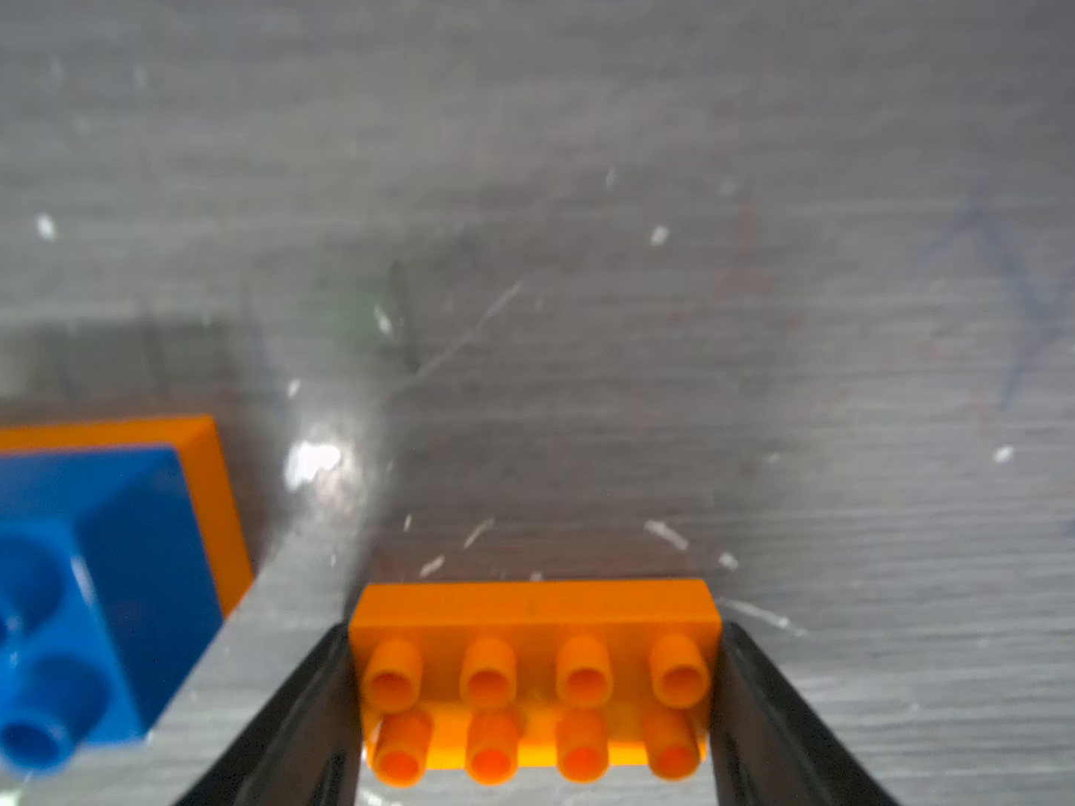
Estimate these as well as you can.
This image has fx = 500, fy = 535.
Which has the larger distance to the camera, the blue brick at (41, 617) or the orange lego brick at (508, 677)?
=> The more distant is the orange lego brick.
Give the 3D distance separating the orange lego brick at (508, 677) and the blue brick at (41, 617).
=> I'd say 59 millimeters.
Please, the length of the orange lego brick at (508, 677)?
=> It's 57 millimeters long.
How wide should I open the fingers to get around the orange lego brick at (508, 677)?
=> Approximately 31 millimeters.
